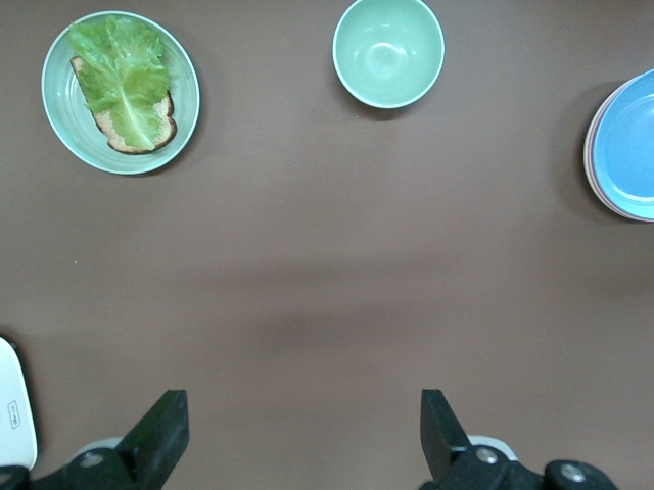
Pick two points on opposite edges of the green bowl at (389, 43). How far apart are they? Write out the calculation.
Physical size ≈ 13.6 cm
Edge pixels: (332, 54), (444, 54)
Size in the image = 444 − 332 = 112 px
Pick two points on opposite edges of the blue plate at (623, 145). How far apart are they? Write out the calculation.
Physical size ≈ 15.9 cm
Edge pixels: (623, 89), (623, 210)
Size in the image = 210 − 89 = 121 px
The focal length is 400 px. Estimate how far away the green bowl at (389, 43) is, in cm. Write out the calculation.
Distance from the camera = focal length × physical size / size in the image = 400 × 13.6 / 112 = 48.6 cm
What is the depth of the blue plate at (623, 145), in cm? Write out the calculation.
Distance from the camera = focal length × physical size / size in the image = 400 × 15.9 / 121 = 52.6 cm
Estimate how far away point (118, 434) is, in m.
0.609
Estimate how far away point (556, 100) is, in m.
0.536
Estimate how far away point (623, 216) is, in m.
0.563
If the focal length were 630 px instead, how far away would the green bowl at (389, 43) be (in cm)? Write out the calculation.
Distance from the camera = focal length × physical size / size in the image = 630 × 13.6 / 112 = 76.5 cm
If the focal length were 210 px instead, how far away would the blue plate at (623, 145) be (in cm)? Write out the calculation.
Distance from the camera = focal length × physical size / size in the image = 210 × 15.9 / 121 = 27.6 cm
